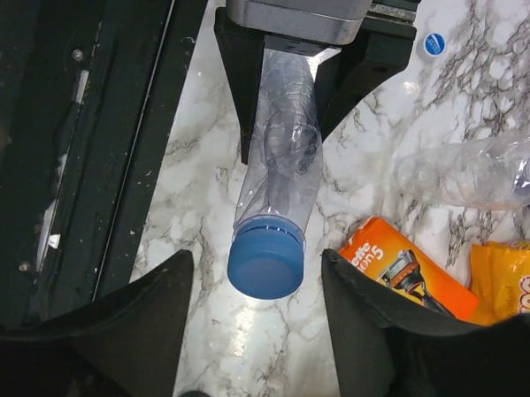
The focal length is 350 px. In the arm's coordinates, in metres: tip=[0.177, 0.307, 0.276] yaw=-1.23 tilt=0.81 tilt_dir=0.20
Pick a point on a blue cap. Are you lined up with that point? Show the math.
Blue cap: pixel (265, 270)
Going straight down, the gripper lands at: (256, 258)
Gap right in the picture ≈ 0.002 m
Gap up in the picture ≈ -0.003 m
Picture right, in the arm's axes = (cos(yaw), sin(yaw)) = (cos(-1.23), sin(-1.23)) = (0.334, -0.942)
Picture up, in the arm's axes = (-sin(yaw), cos(yaw)) = (0.942, 0.334)
Move = gap right × picture right + gap up × picture up = 0.002 × (0.334, -0.942) + (-0.003) × (0.942, 0.334) = (-0.002, -0.003) m
Goal = tip + move = (0.177, 0.307) + (-0.002, -0.003) = (0.175, 0.304) m
Distance to move = √((-0.002)² + (-0.003)²) = 0.004 m
Lined up (within 0.02 m)? 0.004 < 0.02, so yes
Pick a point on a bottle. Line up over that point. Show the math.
Bottle: pixel (282, 179)
Going straight down, the gripper lands at: (256, 258)
Gap right in the picture ≈ 0.017 m
Gap up in the picture ≈ 0.034 m
Picture right, in the arm's axes = (cos(yaw), sin(yaw)) = (cos(-1.23), sin(-1.23)) = (0.334, -0.942)
Picture up, in the arm's axes = (-sin(yaw), cos(yaw)) = (0.942, 0.334)
Move = gap right × picture right + gap up × picture up = 0.017 × (0.334, -0.942) + 0.034 × (0.942, 0.334) = (0.038, -0.005) m
Goal = tip + move = (0.177, 0.307) + (0.038, -0.005) = (0.215, 0.302) m
Distance to move = √(0.038² + (-0.005)²) = 0.038 m
Lined up to begin with (within 0.02 m)? 0.038 ≥ 0.02, so no
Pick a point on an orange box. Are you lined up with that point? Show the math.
Orange box: pixel (379, 250)
Going straight down, the gripper lands at: (256, 258)
Gap right in the picture ≈ 0.168 m
Gap up in the picture ≈ -0.047 m (measured in the arm's xy plane; from this camera angle, the point appears above the landing spot)
Picture right, in the arm's axes = (cos(yaw), sin(yaw)) = (cos(-1.23), sin(-1.23)) = (0.334, -0.942)
Picture up, in the arm's axes = (-sin(yaw), cos(yaw)) = (0.942, 0.334)
Move = gap right × picture right + gap up × picture up = 0.168 × (0.334, -0.942) + (-0.047) × (0.942, 0.334) = (0.012, -0.174) m
Goal = tip + move = (0.177, 0.307) + (0.012, -0.174) = (0.189, 0.133) m
Distance to move = √(0.012² + (-0.174)²) = 0.174 m
Lined up (within 0.02 m)? 0.174 ≥ 0.02, so no
